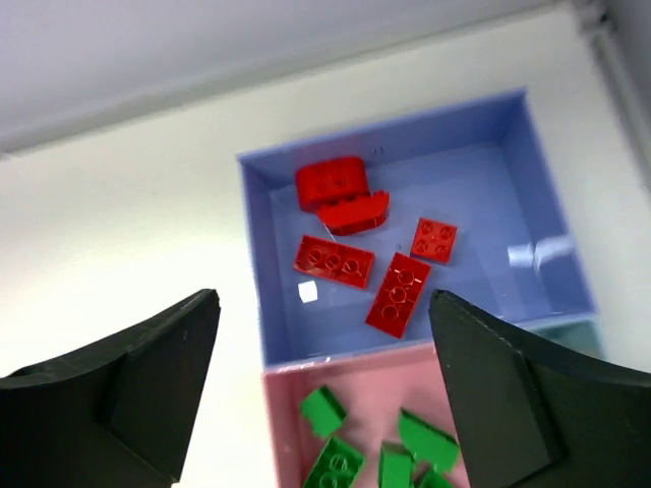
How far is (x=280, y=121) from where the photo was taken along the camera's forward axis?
1.329ft

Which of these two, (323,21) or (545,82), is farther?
(323,21)

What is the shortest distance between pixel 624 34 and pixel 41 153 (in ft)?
2.032

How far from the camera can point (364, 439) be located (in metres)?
0.321

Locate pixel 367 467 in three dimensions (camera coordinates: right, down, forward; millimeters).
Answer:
(36, 178, 315)

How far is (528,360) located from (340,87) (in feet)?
1.212

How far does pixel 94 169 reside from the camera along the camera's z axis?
433 mm

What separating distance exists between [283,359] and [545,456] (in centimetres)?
26.2

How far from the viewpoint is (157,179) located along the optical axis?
1.363 feet

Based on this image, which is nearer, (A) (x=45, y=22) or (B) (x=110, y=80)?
(A) (x=45, y=22)

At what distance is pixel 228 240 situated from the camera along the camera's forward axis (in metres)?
0.386

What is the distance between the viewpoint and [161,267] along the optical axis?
1.286 feet

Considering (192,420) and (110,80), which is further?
(110,80)

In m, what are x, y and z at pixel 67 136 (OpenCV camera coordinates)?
(-0.292, -0.121, 0.456)

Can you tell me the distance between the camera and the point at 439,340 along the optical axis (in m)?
0.138

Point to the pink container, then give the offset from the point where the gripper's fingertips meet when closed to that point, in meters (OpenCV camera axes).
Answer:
(281, 427), offset (-0.029, 0.113, 0.138)

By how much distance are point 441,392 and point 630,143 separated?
27.5 cm

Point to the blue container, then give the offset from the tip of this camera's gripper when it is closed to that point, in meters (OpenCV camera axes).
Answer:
[478,193], offset (0.137, -0.063, 0.201)

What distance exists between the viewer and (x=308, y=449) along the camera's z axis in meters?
0.325
